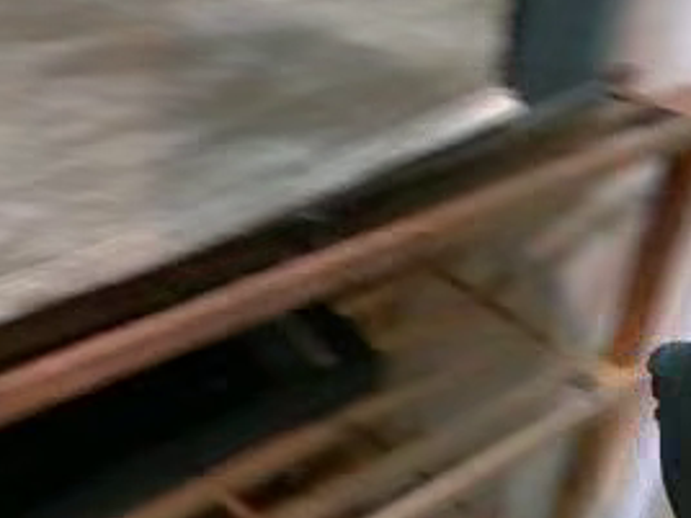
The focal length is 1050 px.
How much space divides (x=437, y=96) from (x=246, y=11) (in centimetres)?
11.5

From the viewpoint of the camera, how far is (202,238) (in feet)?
1.201

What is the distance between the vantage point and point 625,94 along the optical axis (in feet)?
1.967

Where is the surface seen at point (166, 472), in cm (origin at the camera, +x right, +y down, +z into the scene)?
(-8.7, 10.3, 49.4)

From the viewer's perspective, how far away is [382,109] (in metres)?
0.407

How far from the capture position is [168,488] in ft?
1.602

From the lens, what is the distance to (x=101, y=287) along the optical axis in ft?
1.187

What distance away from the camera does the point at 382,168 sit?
1.386 feet

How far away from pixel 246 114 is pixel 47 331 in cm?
10.1

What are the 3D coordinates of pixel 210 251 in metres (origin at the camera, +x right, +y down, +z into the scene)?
(-0.052, -0.003, 0.395)

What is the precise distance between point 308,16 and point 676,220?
1.161 feet

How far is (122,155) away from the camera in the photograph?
32.9 centimetres

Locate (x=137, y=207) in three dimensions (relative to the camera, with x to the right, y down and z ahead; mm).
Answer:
(-69, -17, 341)

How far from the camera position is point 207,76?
13.36 inches

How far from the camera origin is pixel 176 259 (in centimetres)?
36.3
